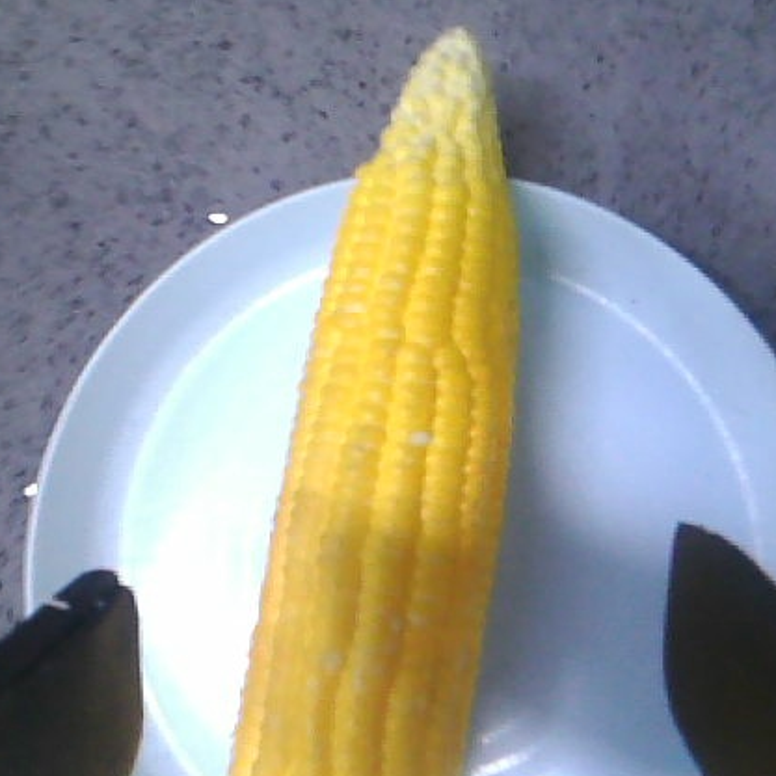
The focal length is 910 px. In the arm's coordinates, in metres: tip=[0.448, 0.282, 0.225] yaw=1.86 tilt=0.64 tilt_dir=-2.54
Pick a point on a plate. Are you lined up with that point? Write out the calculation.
Plate: pixel (639, 440)
Spot straight below the gripper: (491, 622)
Error right in the image ≈ 0.033 m
Error up in the image ≈ 0.040 m
Image right, in the arm's axes = (cos(yaw), sin(yaw)) = (cos(1.86), sin(1.86)) = (-0.285, 0.958)
Image up, in the arm's axes = (-sin(yaw), cos(yaw)) = (-0.958, -0.285)
Move = error right * image right + error up * image up = 0.033 * (-0.285, 0.958) + 0.040 * (-0.958, -0.285) = (-0.048, 0.020) m
Target = tip + move = (0.448, 0.282) + (-0.048, 0.020) = (0.400, 0.302) m
Length of the move = sqrt((-0.048)^2 + 0.020^2) = 0.052 m
Lined up (within 0.02 m)? 0.052 >= 0.02, so no
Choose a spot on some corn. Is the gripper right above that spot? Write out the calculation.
Corn: pixel (397, 516)
Spot straight below the gripper: (491, 622)
Error right in the image ≈ -0.014 m
Error up in the image ≈ 0.020 m
Image right, in the arm's axes = (cos(yaw), sin(yaw)) = (cos(1.86), sin(1.86)) = (-0.285, 0.958)
Image up, in the arm's axes = (-sin(yaw), cos(yaw)) = (-0.958, -0.285)
Move = error right * image right + error up * image up = -0.014 * (-0.285, 0.958) + 0.020 * (-0.958, -0.285) = (-0.015, -0.019) m
Target = tip + move = (0.448, 0.282) + (-0.015, -0.019) = (0.433, 0.263) m
Length of the move = sqrt((-0.015)^2 + (-0.019)^2) = 0.024 m
Lined up (within 0.02 m)? 0.024 >= 0.02, so no
